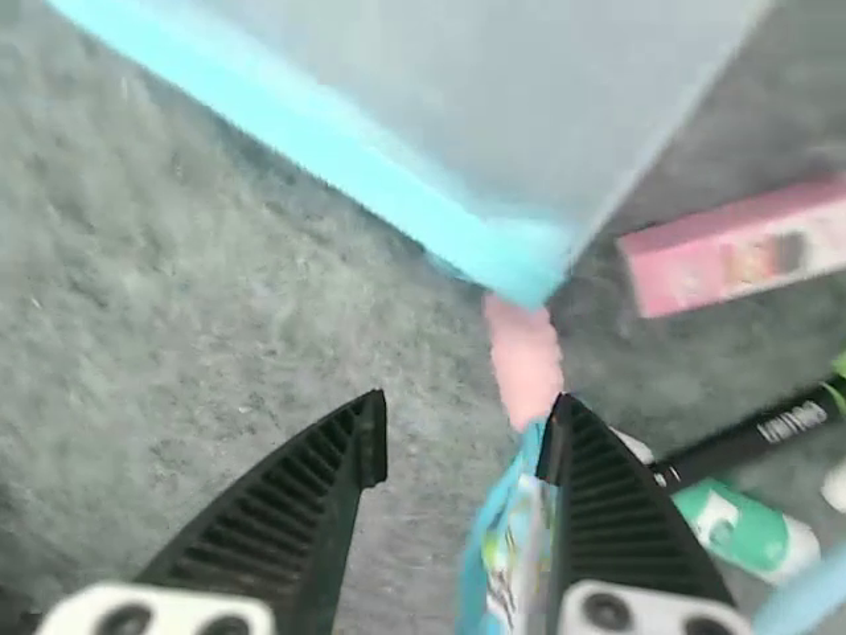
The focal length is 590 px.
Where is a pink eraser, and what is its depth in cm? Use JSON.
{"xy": [776, 238], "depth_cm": 13.0}
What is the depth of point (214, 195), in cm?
14.3
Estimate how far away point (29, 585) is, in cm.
20.9
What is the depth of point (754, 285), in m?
0.134
